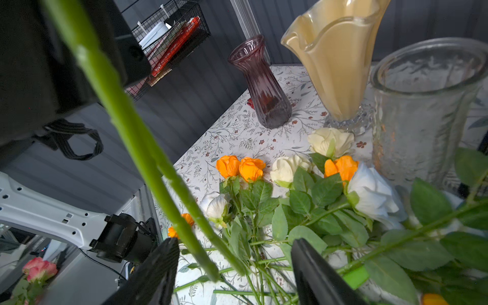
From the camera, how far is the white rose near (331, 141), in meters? About 0.331 meters.
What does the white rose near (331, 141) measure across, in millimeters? About 56 millimeters.
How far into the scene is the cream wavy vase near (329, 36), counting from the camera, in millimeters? About 226 millimeters.
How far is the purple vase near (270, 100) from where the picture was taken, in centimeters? About 44.1 centimeters.
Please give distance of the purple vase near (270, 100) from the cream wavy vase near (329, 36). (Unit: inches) About 8.6 inches.
